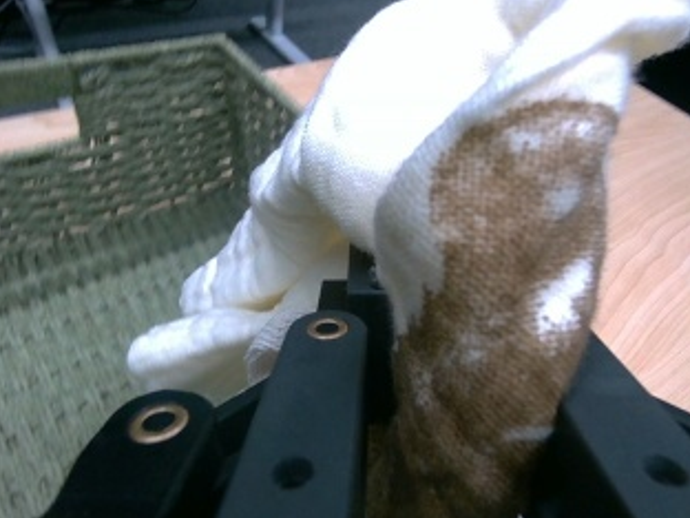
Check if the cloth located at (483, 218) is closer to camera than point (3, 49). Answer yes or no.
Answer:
yes
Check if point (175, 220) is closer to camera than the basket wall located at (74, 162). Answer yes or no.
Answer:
no
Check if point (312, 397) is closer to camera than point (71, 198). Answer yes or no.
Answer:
yes
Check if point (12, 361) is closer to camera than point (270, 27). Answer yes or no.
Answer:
yes
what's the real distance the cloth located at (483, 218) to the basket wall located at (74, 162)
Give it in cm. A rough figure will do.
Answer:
about 29 centimeters
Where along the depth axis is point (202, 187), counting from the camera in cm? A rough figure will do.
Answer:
about 35 centimeters
